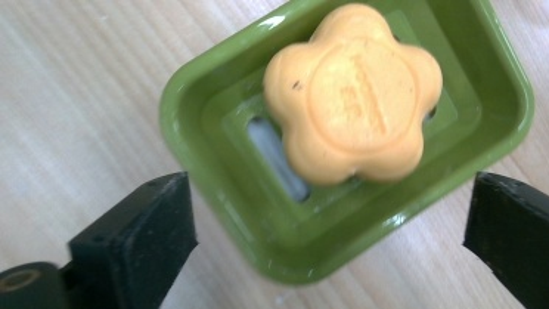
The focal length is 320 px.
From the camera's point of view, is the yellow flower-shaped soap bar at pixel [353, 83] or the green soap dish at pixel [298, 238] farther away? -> green soap dish
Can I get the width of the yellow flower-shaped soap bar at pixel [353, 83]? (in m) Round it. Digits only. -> 0.06
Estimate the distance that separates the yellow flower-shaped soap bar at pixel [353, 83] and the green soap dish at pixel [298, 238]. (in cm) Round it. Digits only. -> 7
